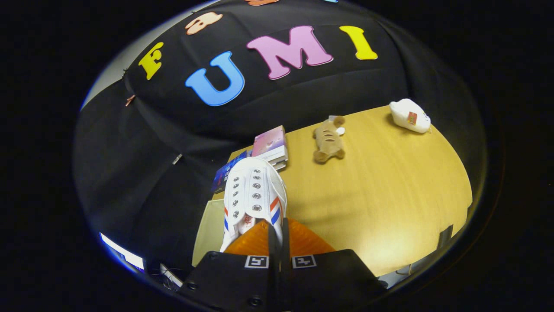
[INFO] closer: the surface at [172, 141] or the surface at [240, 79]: the surface at [240, 79]
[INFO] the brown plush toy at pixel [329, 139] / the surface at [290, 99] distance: 35.3 cm
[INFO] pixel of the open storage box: can't see any open storage box
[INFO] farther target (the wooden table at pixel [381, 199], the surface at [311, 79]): the surface at [311, 79]
